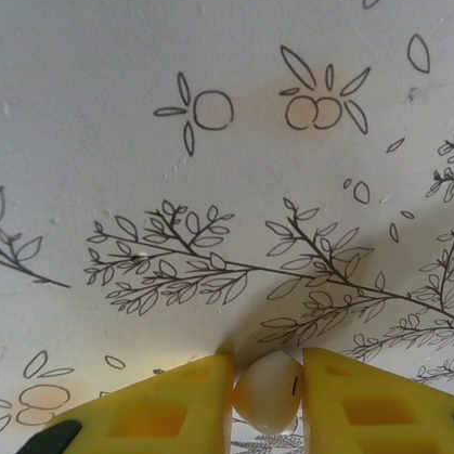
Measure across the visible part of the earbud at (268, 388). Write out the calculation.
Physical size ≈ 1.8 cm
Opposite edges: (260, 431), (275, 353)
Size in pixels = √((275 − 260)² + (431 − 353)²) = 79 px
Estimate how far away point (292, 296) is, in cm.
8.4
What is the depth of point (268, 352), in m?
0.09
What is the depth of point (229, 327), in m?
0.08
